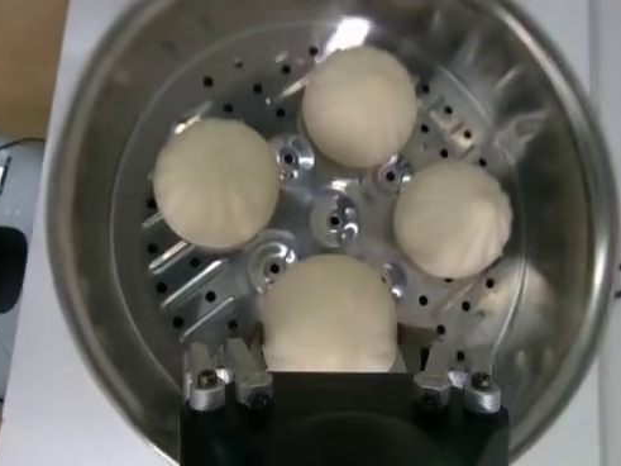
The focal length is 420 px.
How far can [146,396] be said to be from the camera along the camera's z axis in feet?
0.66

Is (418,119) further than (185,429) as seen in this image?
Yes

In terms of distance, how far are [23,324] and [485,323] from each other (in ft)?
1.29

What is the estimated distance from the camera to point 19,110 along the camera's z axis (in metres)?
1.11

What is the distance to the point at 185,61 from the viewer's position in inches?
10.42

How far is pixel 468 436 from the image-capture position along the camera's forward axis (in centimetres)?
13.2

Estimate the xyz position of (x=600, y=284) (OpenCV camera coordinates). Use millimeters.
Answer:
(152, 27, 216)

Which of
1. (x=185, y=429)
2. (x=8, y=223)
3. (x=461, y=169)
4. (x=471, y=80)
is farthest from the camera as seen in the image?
(x=8, y=223)

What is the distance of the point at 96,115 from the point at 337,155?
0.14 meters

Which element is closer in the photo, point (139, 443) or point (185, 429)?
point (185, 429)

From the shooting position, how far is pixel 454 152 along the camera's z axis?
29.2 cm

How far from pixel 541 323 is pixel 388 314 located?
0.09 m

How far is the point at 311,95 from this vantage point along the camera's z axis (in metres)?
0.25

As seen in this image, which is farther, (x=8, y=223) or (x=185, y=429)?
(x=8, y=223)

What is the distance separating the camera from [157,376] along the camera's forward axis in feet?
0.77

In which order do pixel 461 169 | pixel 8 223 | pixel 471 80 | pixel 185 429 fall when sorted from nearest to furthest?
pixel 185 429 → pixel 461 169 → pixel 471 80 → pixel 8 223

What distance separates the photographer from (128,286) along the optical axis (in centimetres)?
24.9

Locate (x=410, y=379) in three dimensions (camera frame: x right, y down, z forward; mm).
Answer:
(39, 57, 162)

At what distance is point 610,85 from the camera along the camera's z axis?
475 mm

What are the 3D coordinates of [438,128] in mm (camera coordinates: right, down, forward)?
(91, -74, 295)

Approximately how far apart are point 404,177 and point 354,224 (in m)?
0.05

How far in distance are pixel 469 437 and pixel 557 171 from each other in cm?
17.4

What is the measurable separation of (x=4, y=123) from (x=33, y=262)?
37.98 inches
